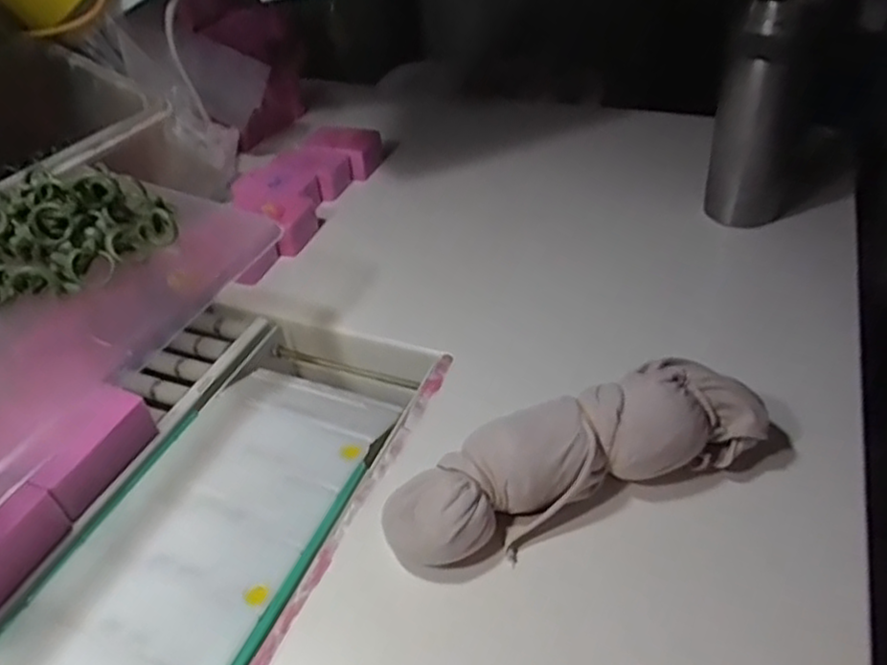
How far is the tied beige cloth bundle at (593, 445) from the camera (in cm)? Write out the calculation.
Opposite edges: (386, 540), (754, 391)
Physical size ≈ 21.4 cm
Apparent size = sqrt((754 - 386)^2 + (540 - 391)^2) = 397 px
Focal length ≈ 710 px
Depth = focal length * physical size / apparent size = 710 * 21.4 / 397 = 38.3 cm
